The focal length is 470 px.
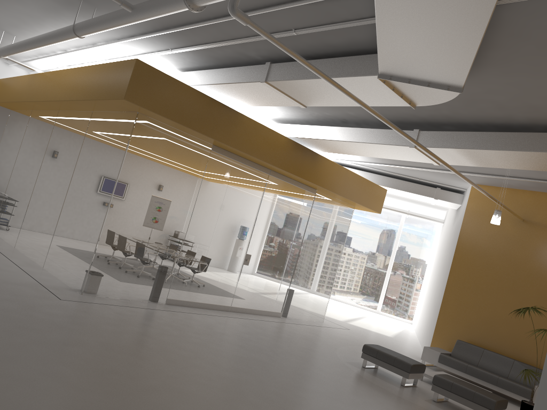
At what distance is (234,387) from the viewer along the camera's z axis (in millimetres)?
5597

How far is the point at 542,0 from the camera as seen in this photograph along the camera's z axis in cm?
420

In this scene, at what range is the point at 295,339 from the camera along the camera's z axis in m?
9.42

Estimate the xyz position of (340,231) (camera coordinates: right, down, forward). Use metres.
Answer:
(1.81, 0.73, 12.81)

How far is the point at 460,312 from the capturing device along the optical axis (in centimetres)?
1131

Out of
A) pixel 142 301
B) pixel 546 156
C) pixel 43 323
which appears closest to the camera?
pixel 43 323

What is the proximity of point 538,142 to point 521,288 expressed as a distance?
4898 mm

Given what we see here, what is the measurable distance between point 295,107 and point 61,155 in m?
5.11

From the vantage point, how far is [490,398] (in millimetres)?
7106

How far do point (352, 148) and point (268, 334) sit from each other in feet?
13.4

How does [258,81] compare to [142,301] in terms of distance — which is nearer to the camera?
[258,81]

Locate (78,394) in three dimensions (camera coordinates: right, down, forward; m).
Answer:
(-1.74, 1.69, 4.22)

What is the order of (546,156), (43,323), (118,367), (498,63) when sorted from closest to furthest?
(118,367), (498,63), (43,323), (546,156)

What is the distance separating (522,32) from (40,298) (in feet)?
23.4

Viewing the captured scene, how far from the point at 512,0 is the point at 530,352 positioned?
8.38 m

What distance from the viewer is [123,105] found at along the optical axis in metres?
8.09

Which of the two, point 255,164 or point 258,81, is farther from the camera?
point 255,164

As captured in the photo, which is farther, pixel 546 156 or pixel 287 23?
pixel 546 156

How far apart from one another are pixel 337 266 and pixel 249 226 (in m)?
3.56

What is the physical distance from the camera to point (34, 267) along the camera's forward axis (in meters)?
9.18

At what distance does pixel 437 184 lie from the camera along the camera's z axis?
1296 centimetres

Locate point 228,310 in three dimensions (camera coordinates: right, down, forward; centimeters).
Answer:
(-99, 232, 1043)

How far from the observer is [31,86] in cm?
1101
